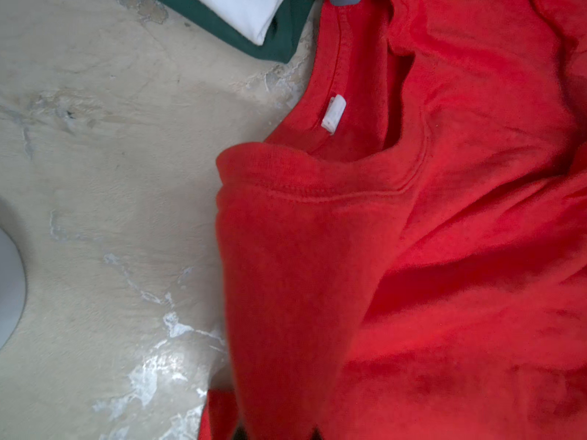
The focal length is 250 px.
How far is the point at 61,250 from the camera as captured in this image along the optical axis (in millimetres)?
134

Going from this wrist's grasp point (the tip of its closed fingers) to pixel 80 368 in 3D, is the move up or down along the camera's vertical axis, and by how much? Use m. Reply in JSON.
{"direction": "down", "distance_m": 0.032}

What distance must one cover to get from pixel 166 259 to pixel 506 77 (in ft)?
0.917

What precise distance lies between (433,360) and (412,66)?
18.6 cm

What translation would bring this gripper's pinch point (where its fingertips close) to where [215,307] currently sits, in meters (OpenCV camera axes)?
(-0.042, 0.003, 0.059)

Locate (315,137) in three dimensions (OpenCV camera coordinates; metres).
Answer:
(0.014, -0.052, 0.165)

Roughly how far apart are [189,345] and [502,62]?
29.6cm

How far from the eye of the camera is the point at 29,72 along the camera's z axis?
134 millimetres

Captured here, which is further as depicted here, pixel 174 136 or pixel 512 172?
pixel 512 172

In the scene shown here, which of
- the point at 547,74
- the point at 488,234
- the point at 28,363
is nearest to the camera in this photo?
the point at 28,363

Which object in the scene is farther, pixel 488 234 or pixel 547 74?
pixel 547 74

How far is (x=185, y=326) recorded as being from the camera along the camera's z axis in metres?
0.149

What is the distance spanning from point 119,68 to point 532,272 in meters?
0.298

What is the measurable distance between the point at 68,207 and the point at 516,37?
0.348m

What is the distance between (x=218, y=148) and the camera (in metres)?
0.159

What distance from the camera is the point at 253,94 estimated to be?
16.6 cm

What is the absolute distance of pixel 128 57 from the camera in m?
0.148

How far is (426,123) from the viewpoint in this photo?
0.174m

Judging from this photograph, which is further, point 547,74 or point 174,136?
point 547,74

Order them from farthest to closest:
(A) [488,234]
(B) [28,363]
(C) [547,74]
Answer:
(C) [547,74] → (A) [488,234] → (B) [28,363]

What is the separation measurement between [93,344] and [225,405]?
8.4cm

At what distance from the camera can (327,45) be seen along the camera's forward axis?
17.2cm

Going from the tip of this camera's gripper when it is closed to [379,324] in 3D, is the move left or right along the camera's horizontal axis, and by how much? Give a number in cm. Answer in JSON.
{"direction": "right", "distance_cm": 5.9}

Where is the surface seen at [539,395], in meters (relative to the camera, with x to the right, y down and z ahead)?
(0.171, 0.115, 0.190)

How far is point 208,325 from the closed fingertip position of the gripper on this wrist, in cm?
7.4

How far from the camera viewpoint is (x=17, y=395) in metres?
0.126

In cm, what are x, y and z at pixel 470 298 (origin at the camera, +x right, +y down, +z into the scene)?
(11.0, 4.6, 16.6)
